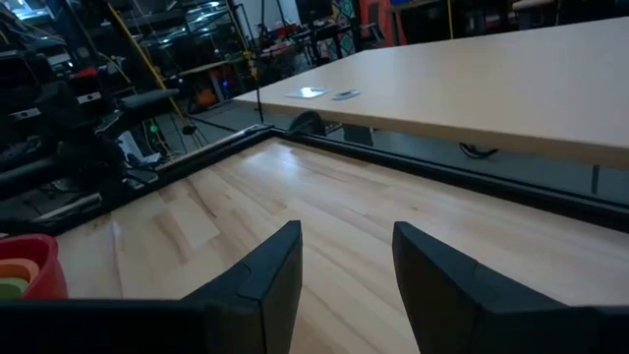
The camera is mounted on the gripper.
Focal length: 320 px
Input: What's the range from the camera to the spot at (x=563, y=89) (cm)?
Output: roughly 48.9 cm
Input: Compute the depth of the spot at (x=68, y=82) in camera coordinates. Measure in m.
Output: roughly 0.466 m
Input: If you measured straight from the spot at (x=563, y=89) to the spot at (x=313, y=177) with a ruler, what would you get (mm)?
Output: roughly 412 mm
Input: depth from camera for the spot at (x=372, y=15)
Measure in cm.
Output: roughly 340.5 cm
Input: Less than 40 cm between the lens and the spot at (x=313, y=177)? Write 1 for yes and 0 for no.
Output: 0
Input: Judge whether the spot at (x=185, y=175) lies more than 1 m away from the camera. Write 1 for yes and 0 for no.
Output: 0
